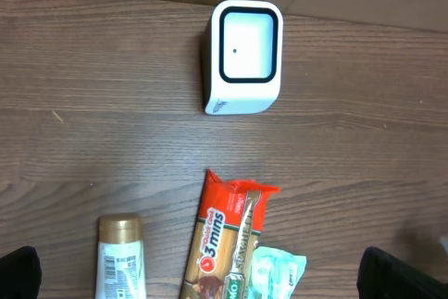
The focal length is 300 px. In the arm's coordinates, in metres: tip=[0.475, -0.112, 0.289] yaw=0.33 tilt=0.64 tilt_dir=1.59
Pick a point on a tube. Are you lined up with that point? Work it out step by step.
Tube: pixel (120, 290)
Spot straight below the gripper: (142, 218)
Error right in the image ~ -0.022 m
Error up in the image ~ -0.077 m
Image right, in the arm's axes = (cos(yaw), sin(yaw)) = (cos(0.33), sin(0.33)) = (0.946, 0.324)
Image up, in the arm's axes = (-sin(yaw), cos(yaw)) = (-0.324, 0.946)
Move = error right * image right + error up * image up = -0.022 * (0.946, 0.324) + (-0.077) * (-0.324, 0.946) = (0.004, -0.080) m
Target = tip + move = (0.475, -0.112) + (0.004, -0.080) = (0.479, -0.192) m
Length of the move = sqrt(0.004**2 + (-0.080)**2) = 0.080 m
Lined up (within 0.02 m)? 0.080 >= 0.02, so no
